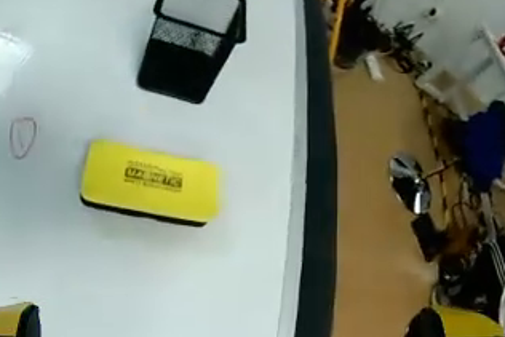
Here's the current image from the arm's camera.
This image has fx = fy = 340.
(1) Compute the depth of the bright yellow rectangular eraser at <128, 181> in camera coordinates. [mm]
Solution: 246 mm
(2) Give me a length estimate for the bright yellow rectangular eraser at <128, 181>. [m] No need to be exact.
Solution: 0.11 m
